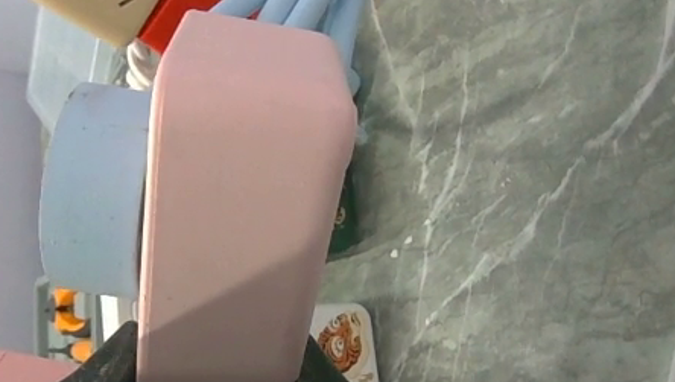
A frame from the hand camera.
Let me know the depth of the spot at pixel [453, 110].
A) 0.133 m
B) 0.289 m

B

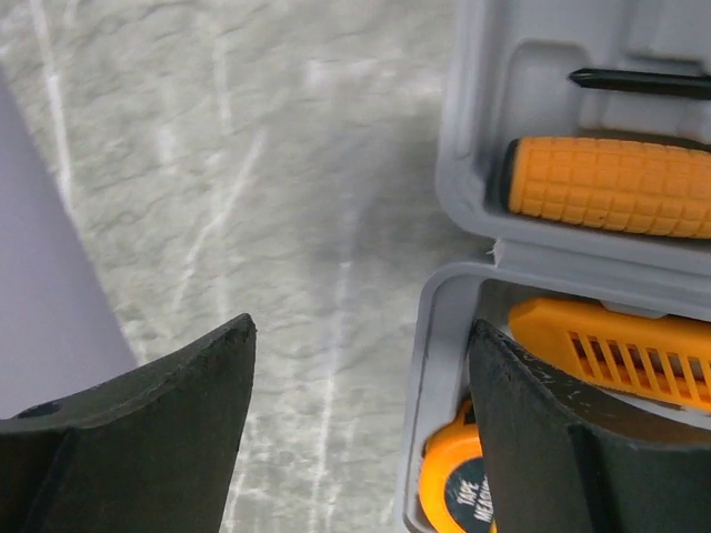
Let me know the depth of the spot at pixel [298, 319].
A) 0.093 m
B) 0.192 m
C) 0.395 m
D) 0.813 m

B

